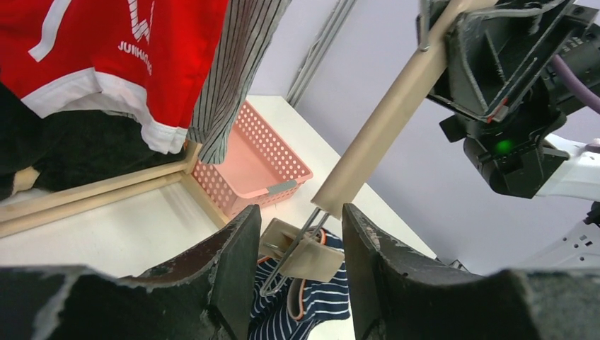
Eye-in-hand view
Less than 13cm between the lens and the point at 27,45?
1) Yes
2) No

2

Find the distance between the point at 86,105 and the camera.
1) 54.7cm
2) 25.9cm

2

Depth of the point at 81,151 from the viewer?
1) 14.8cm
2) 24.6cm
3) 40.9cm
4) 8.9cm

3

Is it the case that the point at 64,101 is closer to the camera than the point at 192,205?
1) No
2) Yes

2

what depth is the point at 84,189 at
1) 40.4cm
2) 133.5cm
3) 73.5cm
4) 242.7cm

1

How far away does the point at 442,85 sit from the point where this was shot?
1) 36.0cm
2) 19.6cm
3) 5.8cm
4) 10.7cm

2

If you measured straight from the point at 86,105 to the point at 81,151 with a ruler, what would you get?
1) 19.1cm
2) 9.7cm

1

